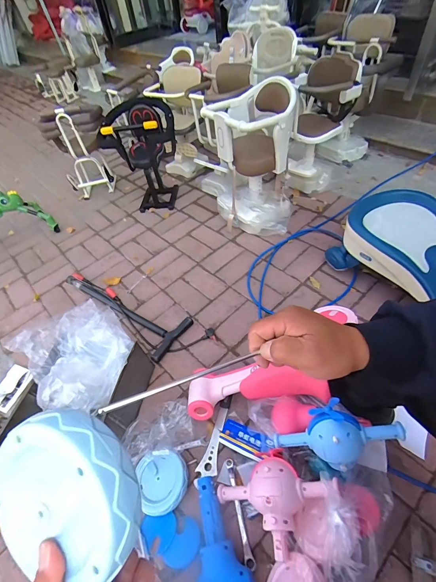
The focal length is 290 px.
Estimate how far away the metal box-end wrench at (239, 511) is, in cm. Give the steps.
Edges: (227, 459), (252, 572)
Actual size across the line of sight: about 27.9 cm
Size in the image = sqrt((252 - 227)^2 + (572 - 459)^2) = 116 px
Depth = focal length * actual size / size in the image = 290 * 27.9 / 116 = 69.8 cm
